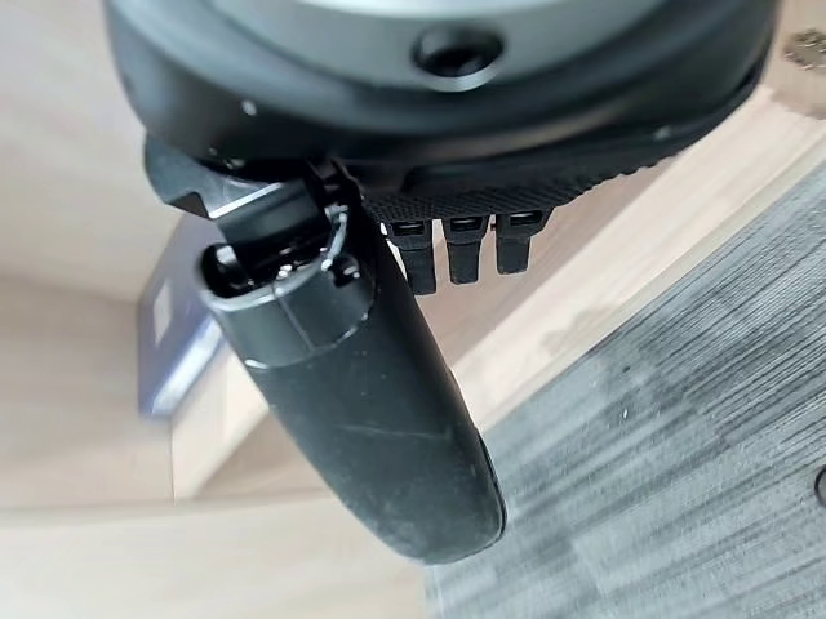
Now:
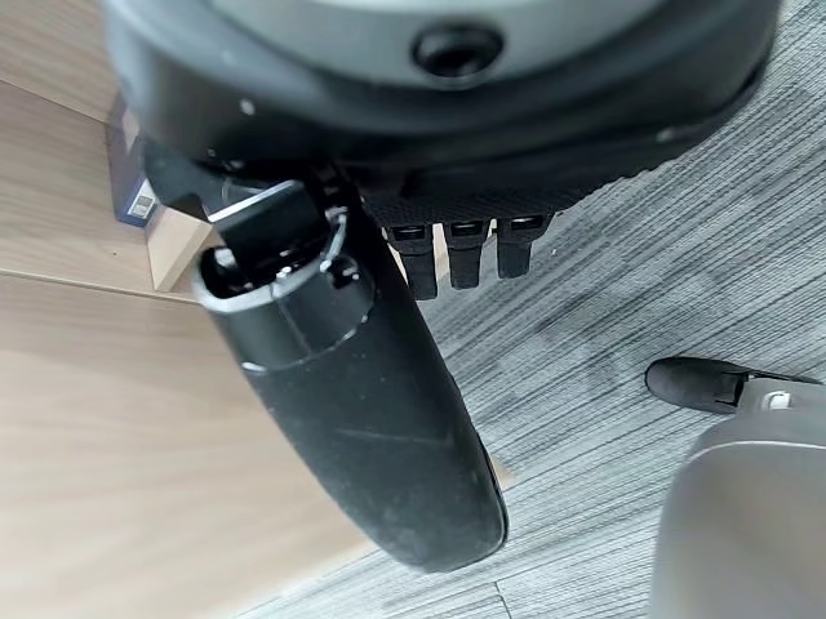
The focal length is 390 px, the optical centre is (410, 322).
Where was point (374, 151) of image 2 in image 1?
on the gripper
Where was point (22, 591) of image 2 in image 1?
out of view
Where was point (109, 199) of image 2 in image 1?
[134, 387]
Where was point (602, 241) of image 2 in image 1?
[682, 399]
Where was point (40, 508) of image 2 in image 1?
out of view
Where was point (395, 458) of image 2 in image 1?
on the gripper
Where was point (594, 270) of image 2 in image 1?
[677, 433]
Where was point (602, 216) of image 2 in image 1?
[676, 368]
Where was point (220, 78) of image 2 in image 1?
on the gripper
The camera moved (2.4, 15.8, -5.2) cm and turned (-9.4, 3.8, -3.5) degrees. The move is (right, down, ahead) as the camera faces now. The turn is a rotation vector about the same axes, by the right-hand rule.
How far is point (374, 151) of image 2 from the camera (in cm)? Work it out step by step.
In image 1: it moves with the camera, so can't triangulate
Depth by eye ≈ 5.1 cm
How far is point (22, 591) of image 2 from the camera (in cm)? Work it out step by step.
In image 1: out of view, so can't triangulate
Depth by eye ≈ 35.8 cm
